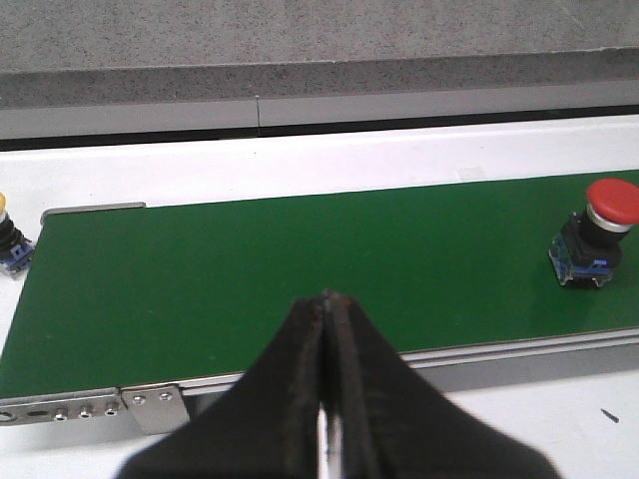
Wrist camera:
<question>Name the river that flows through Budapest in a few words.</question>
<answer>The Danube</answer>
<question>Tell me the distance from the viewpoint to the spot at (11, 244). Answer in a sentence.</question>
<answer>The spot at (11, 244) appears at a camera distance of 40.4 centimeters.</answer>
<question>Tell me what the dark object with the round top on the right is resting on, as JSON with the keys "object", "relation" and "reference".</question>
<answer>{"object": "dark object with round top", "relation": "on", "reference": "green panel"}</answer>
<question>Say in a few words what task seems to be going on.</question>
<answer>Possibly picking up or placing small objects</answer>
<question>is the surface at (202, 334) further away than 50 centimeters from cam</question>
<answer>no</answer>
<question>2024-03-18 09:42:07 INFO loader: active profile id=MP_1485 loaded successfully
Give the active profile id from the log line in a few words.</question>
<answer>MP_1485</answer>
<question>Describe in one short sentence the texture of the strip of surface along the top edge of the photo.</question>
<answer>It is grey with a fine, speckled texture.</answer>
